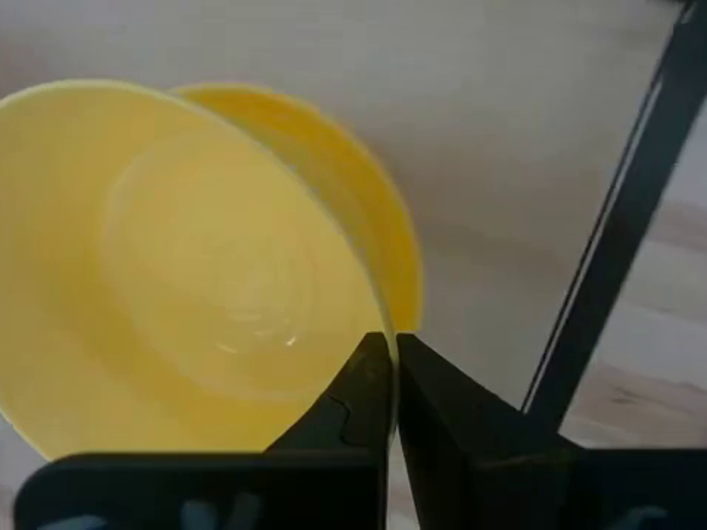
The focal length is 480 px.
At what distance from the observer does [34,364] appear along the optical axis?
0.440 feet

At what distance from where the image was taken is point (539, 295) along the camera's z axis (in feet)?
0.575

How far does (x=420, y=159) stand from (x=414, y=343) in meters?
0.092

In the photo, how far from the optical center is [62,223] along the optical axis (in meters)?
0.133

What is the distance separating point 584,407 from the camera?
1.085 ft

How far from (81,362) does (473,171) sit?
5.59 inches

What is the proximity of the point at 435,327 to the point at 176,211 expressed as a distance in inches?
4.06

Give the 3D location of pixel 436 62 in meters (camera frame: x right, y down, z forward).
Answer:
(0.028, -0.069, 0.163)

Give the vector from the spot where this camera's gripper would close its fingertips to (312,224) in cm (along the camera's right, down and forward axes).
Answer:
(-2.0, -3.1, 2.5)

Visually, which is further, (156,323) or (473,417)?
(156,323)

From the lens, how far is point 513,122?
163 millimetres

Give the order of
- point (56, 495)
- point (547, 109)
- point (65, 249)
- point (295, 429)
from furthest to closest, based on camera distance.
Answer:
1. point (547, 109)
2. point (65, 249)
3. point (295, 429)
4. point (56, 495)

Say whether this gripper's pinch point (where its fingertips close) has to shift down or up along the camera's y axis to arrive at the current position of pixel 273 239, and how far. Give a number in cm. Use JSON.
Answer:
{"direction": "up", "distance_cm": 2.7}

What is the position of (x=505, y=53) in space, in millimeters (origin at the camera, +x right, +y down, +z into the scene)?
(50, -69, 158)

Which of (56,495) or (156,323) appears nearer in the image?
(56,495)

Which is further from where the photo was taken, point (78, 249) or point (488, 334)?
point (488, 334)

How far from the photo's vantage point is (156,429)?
0.144m

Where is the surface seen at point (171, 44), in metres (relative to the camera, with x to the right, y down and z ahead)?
(-0.069, -0.083, 0.179)

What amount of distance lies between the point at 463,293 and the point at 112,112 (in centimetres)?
12.8

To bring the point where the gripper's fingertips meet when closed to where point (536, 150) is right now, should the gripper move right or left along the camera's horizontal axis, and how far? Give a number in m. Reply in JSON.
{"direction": "right", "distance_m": 0.053}

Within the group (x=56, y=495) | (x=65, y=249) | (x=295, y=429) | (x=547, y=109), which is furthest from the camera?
(x=547, y=109)

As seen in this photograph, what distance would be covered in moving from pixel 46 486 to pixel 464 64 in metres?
0.163

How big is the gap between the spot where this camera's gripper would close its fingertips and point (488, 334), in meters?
0.085

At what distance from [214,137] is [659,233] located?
279 mm

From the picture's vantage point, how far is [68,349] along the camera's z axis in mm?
142

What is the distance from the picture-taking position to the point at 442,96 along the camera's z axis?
0.165 metres

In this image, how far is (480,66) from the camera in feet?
0.527
